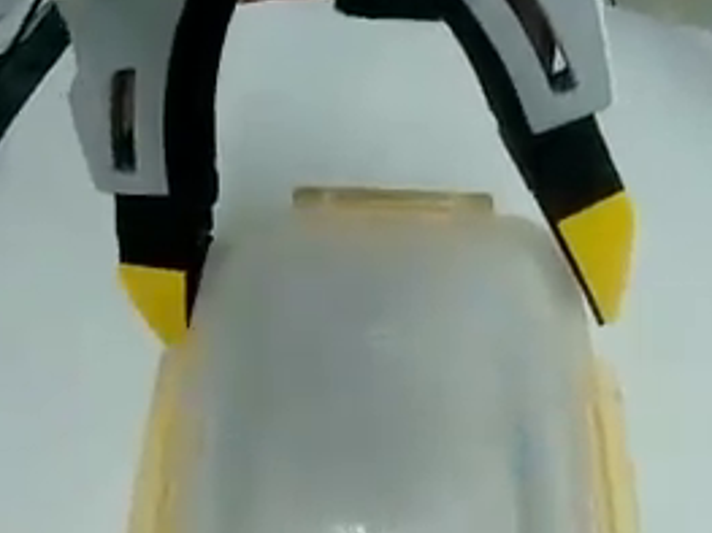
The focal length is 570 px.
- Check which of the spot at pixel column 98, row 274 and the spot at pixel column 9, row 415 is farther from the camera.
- the spot at pixel column 98, row 274
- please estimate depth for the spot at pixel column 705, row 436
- about 19.6 centimeters
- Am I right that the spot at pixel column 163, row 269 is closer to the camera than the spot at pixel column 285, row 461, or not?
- nope
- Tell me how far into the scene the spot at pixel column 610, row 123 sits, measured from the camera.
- about 33.8 centimeters
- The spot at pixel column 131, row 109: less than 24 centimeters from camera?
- yep
